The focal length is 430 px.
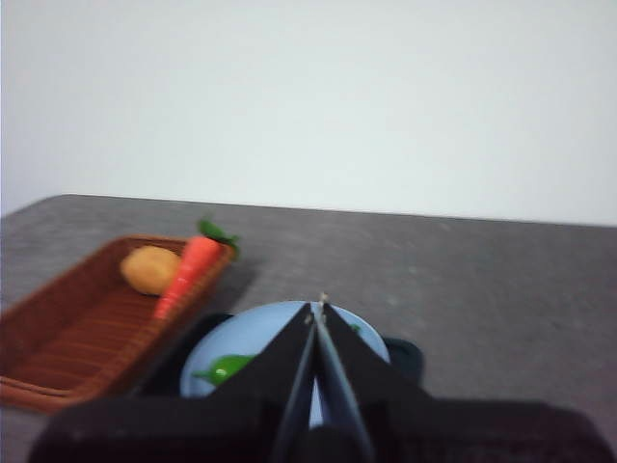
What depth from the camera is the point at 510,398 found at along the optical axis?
408 mm

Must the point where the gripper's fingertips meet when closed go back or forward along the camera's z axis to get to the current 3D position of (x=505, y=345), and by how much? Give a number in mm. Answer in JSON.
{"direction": "forward", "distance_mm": 348}

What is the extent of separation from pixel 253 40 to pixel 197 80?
133 millimetres

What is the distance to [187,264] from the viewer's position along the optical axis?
54.5 centimetres

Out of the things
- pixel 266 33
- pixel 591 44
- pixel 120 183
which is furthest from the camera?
pixel 120 183

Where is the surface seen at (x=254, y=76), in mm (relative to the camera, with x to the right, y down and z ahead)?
(-108, -267, 756)

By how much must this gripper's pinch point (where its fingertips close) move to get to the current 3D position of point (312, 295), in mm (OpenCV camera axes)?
(-6, 58, 459)

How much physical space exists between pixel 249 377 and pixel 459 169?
27.66 inches

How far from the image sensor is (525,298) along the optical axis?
1.780 ft

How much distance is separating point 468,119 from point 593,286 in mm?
303

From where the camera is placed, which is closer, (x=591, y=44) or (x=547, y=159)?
(x=591, y=44)

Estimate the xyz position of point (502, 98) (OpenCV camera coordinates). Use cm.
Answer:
(28.3, -19.9, 66.2)

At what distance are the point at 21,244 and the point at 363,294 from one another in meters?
0.630

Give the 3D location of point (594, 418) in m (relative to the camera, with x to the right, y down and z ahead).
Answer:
(0.244, 0.165, 0.382)

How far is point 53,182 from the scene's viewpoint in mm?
996

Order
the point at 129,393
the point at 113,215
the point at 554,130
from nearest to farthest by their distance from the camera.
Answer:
the point at 129,393
the point at 554,130
the point at 113,215

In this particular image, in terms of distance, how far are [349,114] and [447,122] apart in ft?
0.530

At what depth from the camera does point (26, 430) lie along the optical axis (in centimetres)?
41.1

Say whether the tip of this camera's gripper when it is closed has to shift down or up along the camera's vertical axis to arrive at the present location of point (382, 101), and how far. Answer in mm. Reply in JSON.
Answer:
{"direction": "up", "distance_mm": 241}

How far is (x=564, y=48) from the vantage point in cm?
61.2

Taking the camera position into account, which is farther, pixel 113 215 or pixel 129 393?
pixel 113 215

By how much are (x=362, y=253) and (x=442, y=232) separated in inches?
5.73

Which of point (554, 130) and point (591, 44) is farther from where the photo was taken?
point (554, 130)

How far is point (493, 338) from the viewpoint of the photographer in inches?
19.05

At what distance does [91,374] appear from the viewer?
45.8 centimetres

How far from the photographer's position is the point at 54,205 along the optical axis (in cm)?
95.0

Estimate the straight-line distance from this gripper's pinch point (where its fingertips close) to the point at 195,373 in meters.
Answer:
0.345
